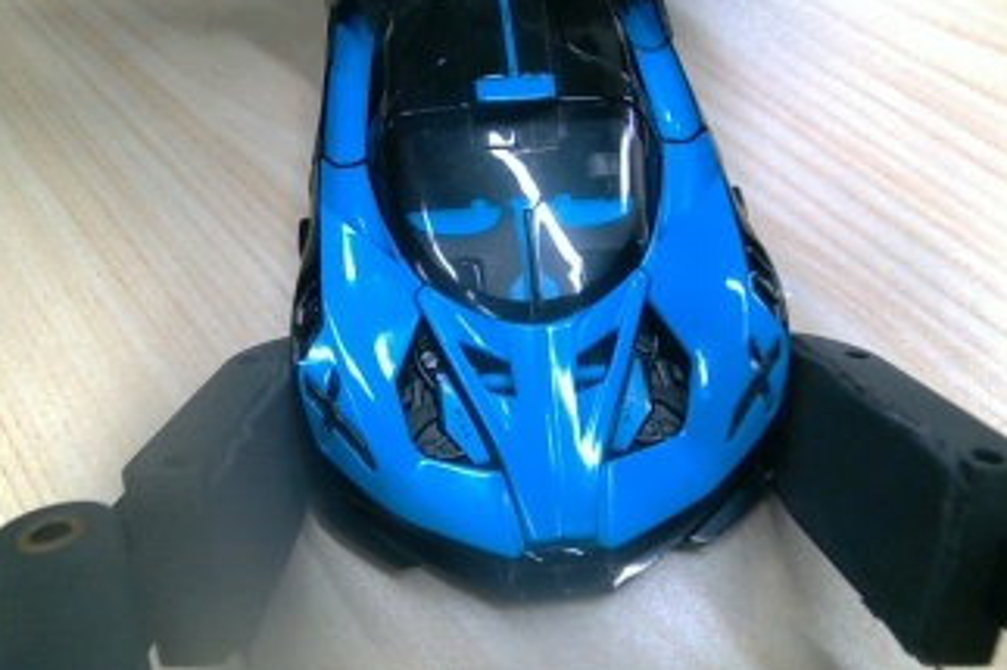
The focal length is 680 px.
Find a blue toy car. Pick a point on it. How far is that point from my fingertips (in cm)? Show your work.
Where the fingertips would meet: pixel (535, 378), depth ≈ 11.2 cm
Blue toy car: pixel (540, 328), depth ≈ 9.2 cm
Ahead = object depth - fingertip depth = 9.2 - 11.2 = -2.0 cm
Right of the fingertips ≈ -0.1 cm
Down from the fingertips ≈ -0.8 cm
Straight-line distance = √(ahead² + right² + down²) = √((-2.0)² + (-0.1)² + (-0.8)²) = 2.2 cm
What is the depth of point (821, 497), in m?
0.079
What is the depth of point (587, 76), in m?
0.091
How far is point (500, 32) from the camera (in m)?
0.092
